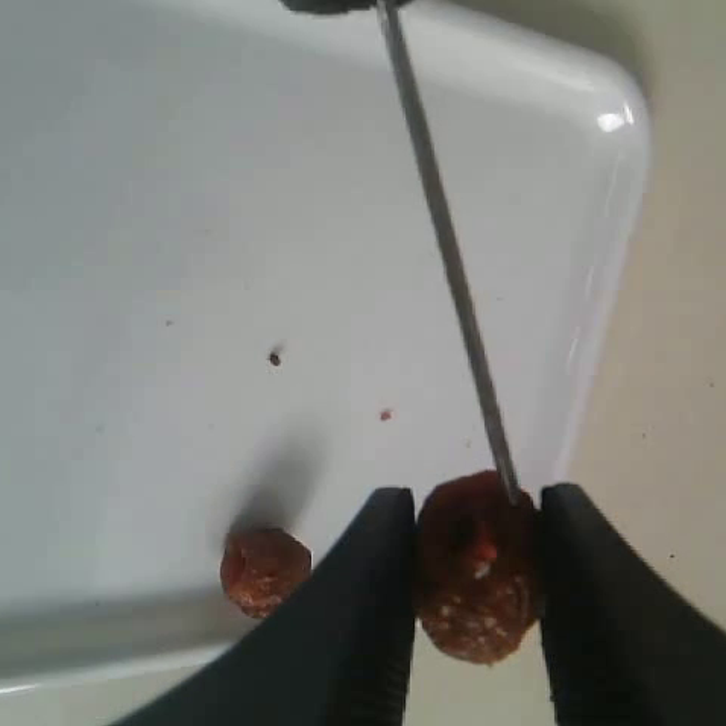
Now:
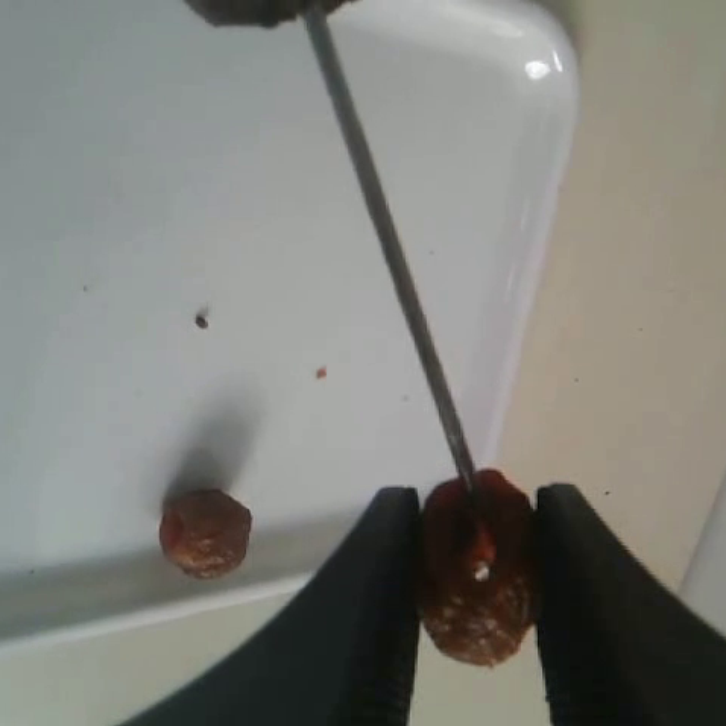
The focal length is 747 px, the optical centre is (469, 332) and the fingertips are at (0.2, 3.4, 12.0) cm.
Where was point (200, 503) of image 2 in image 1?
[262, 541]
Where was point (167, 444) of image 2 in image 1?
[234, 480]
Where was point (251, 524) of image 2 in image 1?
[311, 565]
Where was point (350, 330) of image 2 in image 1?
[418, 371]
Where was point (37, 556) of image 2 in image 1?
[100, 590]
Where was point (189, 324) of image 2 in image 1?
[261, 361]
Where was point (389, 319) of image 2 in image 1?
[454, 360]
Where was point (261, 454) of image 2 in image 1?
[325, 494]
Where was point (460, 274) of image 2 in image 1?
[527, 321]
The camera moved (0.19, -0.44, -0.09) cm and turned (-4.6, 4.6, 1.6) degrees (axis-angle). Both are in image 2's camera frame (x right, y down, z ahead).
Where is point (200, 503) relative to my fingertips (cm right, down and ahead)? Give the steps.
Same point in image 1: (262, 541)
Lens distortion: small
Corrected for the turn = (262, 541) rotated by (4.6, -4.6, -1.6) degrees = (206, 489)
Disparity in y = 489 - 503 = -14 px
Pixels from centre = 489 - 332 = 157 px
Depth = (focal length * move down - pixels from centre * move ahead) / disparity = (747 * (-0.44) - 157 * (-0.09)) / (-14) = (-328.68 - (-14.13)) / (-14) = -314.55 / (-14) = 22.5 cm
Right of the camera = (x - centre x) * depth / focal length = (200 - 469) * 22.5 / 747 = -8.1 cm
Down from the camera = (y - centre y) * depth / focal length = (503 - 332) * 22.5 / 747 = 5.2 cm
From the fingertips = (right, down, depth) - fingertips = (-8.1, 5.2, 22.5) - (0.2, 3.4, 12.0) = (-8.3, 1.8, 10.5) cm
Between the fingers? no
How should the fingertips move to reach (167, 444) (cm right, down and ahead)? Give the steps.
Same point in image 1: (234, 480)
Lens distortion: small
Corrected for the turn = (234, 480) rotated by (4.6, -4.6, -1.6) degrees = (173, 429)
Disparity in y = 429 - 444 = -15 px
Pixels from centre = 429 - 332 = 97 px
Depth = (focal length * move down - pixels from centre * move ahead) / disparity = (747 * (-0.44) - 97 * (-0.09)) / (-15) = (-328.68 - (-8.73)) / (-15) = -319.95 / (-15) = 21.3 cm
Right of the camera = (x - centre x) * depth / focal length = (167 - 469) * 21.3 / 747 = -8.6 cm
Down from the camera = (y - centre y) * depth / focal length = (444 - 332) * 21.3 / 747 = 3.2 cm
From the fingertips = (right, down, depth) - fingertips = (-8.6, 3.2, 21.3) - (0.2, 3.4, 12.0) = (-8.8, -0.2, 9.3) cm
Between the fingers? no
